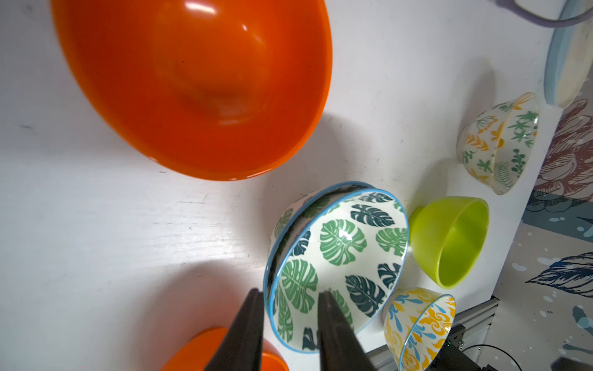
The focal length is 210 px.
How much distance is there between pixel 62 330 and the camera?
13.3 centimetres

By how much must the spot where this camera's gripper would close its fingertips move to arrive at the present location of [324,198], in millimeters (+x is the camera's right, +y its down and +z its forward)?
(20, -40, 37)

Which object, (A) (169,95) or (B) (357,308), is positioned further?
(B) (357,308)

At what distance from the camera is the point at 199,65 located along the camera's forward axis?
125 mm

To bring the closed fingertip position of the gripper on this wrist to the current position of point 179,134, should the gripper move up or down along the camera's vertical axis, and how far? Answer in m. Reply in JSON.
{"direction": "up", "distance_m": 0.073}

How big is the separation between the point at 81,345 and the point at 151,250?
72mm

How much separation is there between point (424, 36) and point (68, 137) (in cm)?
30.9

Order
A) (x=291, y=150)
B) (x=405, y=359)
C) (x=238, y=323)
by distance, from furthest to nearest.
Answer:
(x=405, y=359) > (x=291, y=150) > (x=238, y=323)

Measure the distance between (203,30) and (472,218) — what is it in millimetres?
347

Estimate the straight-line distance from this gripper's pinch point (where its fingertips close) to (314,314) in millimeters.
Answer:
95

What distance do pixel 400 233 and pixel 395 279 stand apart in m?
0.040

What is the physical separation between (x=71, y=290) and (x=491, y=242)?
0.669 metres

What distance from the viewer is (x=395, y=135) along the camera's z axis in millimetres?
235

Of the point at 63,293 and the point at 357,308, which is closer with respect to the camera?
the point at 63,293

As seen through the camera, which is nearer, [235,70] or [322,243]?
[235,70]

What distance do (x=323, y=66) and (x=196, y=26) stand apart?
0.075 m

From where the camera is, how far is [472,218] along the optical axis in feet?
0.887

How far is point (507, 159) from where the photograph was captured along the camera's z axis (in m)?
0.308

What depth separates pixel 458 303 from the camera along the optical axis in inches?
17.79

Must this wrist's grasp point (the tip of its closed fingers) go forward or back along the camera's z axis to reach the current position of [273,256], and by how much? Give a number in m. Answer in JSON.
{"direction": "forward", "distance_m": 0.030}

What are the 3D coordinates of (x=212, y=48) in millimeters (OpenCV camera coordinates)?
(-48, -75, 125)

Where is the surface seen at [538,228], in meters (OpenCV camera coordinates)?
(0.643, 0.115, 0.544)

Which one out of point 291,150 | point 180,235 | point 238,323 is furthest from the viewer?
point 180,235

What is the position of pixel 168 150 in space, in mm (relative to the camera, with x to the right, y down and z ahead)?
(-56, -13, 93)

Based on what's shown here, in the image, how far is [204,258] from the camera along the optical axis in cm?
16.6

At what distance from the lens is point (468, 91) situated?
0.283 meters

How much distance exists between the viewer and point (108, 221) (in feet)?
0.431
